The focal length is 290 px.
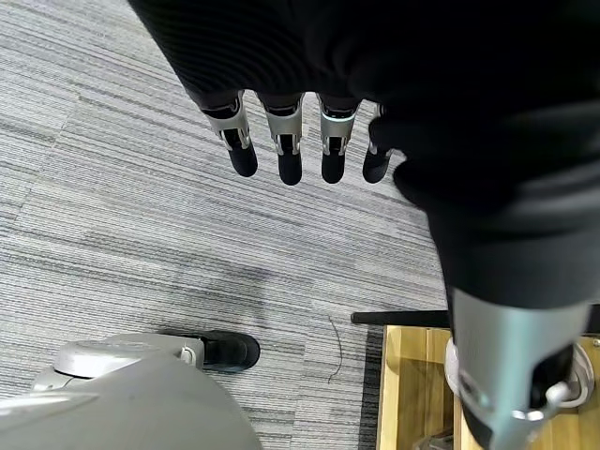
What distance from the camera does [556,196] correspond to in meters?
0.047

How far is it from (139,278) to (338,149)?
527mm

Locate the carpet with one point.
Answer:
(112,188)

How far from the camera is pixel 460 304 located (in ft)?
0.222

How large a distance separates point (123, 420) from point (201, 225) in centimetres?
51.9

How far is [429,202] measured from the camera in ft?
0.198

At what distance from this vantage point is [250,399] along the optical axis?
0.581 meters

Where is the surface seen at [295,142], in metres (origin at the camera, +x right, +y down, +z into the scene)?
(-0.006, -0.060, 0.178)

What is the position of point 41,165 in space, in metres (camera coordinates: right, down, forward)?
(-0.499, -0.144, 0.553)

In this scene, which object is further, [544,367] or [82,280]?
[82,280]

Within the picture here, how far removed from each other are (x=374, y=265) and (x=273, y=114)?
64.0 cm

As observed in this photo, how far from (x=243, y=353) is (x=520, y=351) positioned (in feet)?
1.858

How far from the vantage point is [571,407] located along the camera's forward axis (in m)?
0.490

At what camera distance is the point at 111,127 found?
610 mm

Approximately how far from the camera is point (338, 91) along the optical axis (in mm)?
91

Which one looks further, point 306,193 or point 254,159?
point 306,193

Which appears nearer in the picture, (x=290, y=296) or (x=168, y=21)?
(x=168, y=21)

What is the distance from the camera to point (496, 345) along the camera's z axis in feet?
0.214
